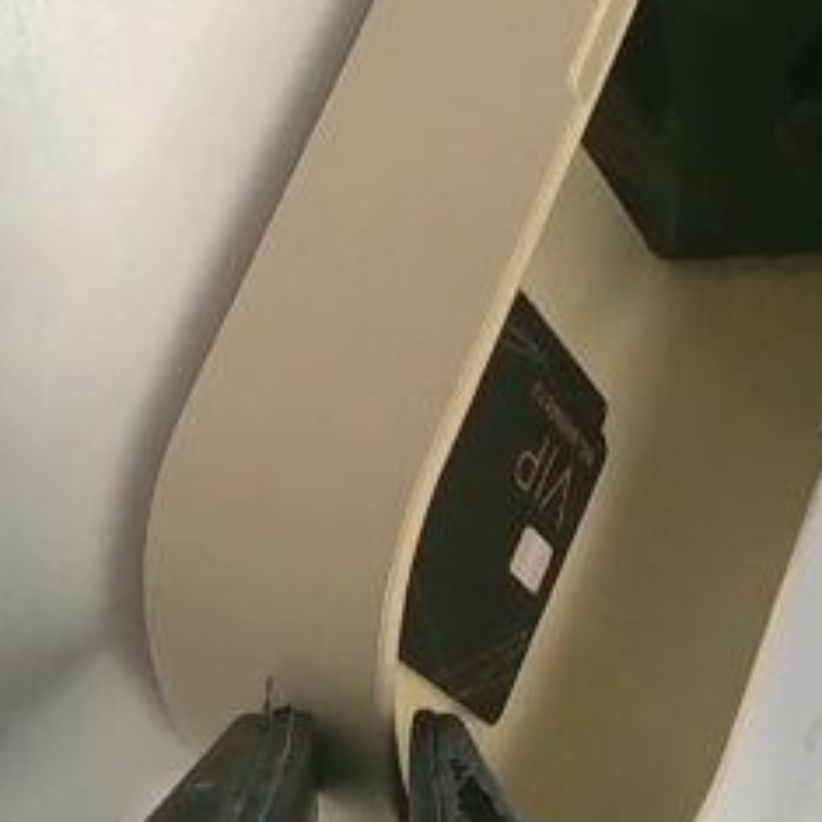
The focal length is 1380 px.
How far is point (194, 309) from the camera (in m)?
0.163
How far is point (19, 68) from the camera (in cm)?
13.8
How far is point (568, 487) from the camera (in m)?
0.225
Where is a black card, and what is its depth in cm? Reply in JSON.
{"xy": [522, 466], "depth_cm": 21.4}
